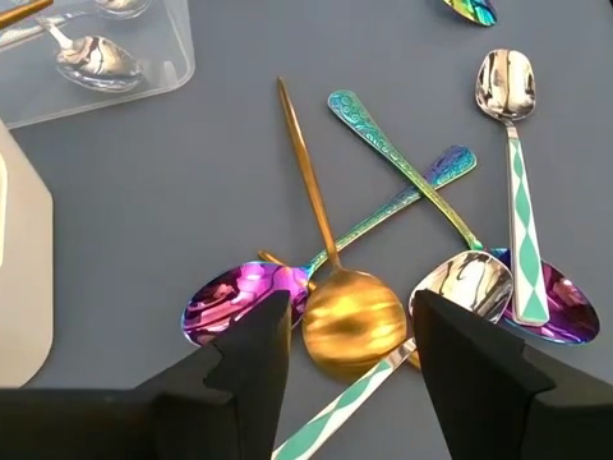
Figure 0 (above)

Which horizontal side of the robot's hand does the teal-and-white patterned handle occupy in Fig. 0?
right
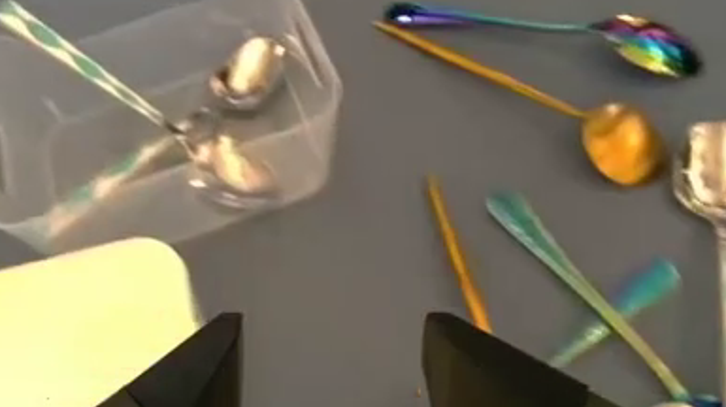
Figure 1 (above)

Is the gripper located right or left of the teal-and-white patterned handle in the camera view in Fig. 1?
right
